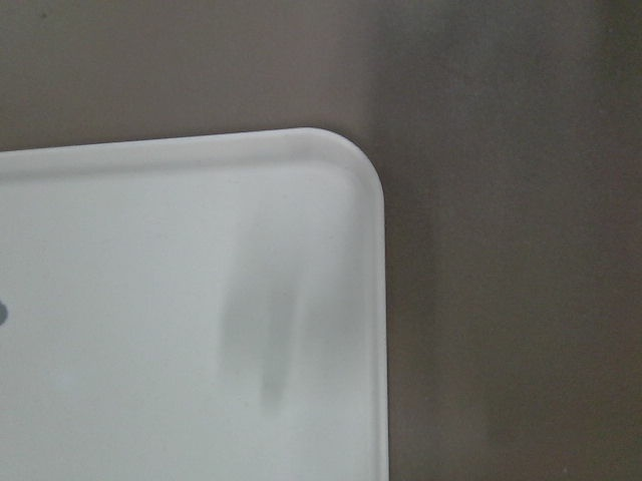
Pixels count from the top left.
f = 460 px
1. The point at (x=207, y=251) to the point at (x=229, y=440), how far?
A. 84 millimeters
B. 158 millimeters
A. 84 millimeters
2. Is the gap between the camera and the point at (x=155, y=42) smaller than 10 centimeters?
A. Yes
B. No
B. No
